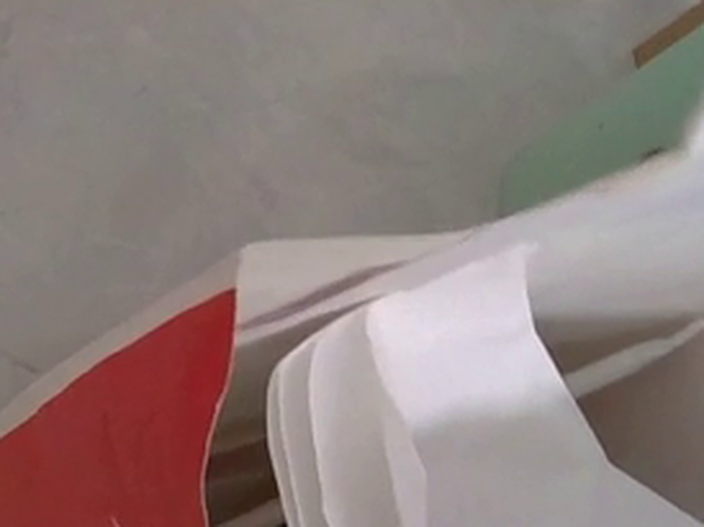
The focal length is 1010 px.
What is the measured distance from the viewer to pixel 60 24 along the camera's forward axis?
1.302 ft

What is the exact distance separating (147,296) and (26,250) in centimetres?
4.8

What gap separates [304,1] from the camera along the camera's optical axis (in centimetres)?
47.0

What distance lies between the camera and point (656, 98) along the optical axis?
0.422 m

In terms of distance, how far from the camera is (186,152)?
407 mm

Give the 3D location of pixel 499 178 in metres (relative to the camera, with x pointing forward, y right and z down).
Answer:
(0.495, 0.067, -0.039)

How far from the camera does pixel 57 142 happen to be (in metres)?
0.377

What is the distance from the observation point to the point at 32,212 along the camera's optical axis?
36.1 centimetres

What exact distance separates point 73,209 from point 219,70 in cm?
9.8

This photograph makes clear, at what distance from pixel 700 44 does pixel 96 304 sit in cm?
25.0

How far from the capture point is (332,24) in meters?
0.474

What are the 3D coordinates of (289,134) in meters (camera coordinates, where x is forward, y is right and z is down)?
(0.438, -0.028, -0.055)

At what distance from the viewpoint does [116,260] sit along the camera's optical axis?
0.373m

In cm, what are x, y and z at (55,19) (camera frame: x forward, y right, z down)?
(39.7, -11.8, -9.8)

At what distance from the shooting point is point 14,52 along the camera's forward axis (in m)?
0.382
